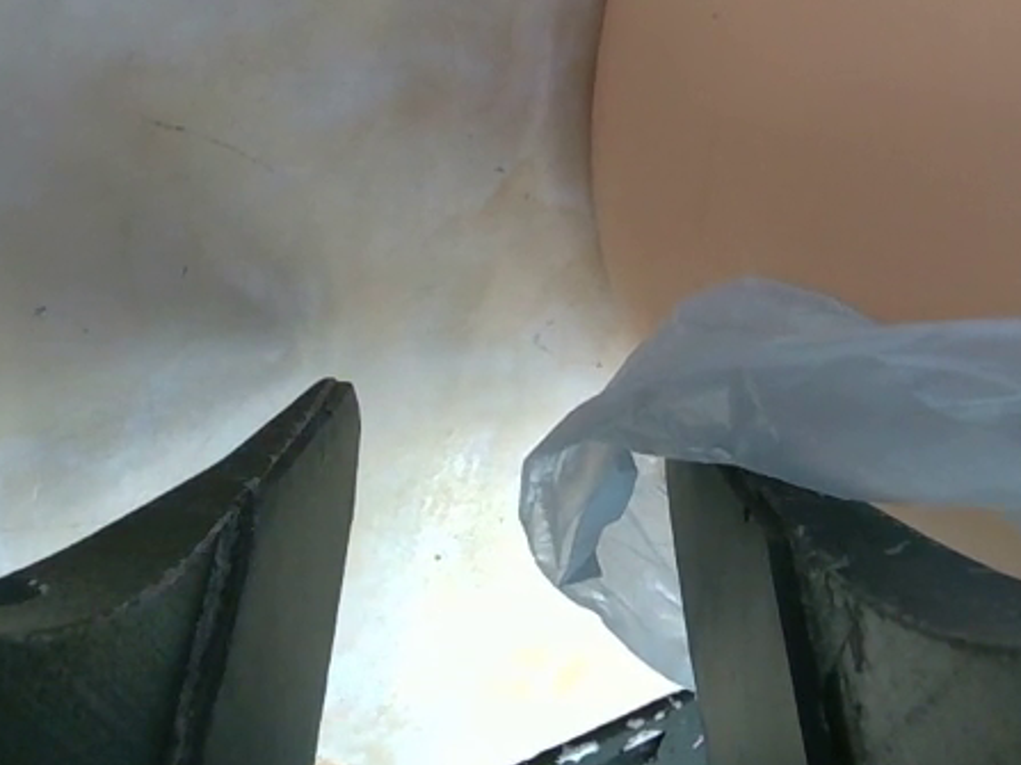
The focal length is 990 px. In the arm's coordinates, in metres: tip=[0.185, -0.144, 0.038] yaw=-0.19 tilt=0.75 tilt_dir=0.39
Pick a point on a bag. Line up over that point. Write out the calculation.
Bag: at (866, 414)
Spot straight below the gripper: (415, 321)
Gap right in the image ≈ 0.005 m
Gap up in the image ≈ 0.025 m (measured in the arm's xy plane; from this camera angle, the point appears below the landing spot)
Image right, in the arm's axes = (cos(yaw), sin(yaw)) = (cos(-0.19), sin(-0.19)) = (0.982, -0.189)
Image up, in the arm's axes = (-sin(yaw), cos(yaw)) = (0.189, 0.982)
Move = gap right × image right + gap up × image up = 0.005 × (0.982, -0.189) + 0.025 × (0.189, 0.982) = (0.010, 0.024) m
Goal = tip + move = (0.185, -0.144) + (0.010, 0.024) = (0.195, -0.120) m
Length of the move = √(0.010² + 0.024²) = 0.026 m
Already lined up (within 0.02 m)? 0.026 ≥ 0.02, so no
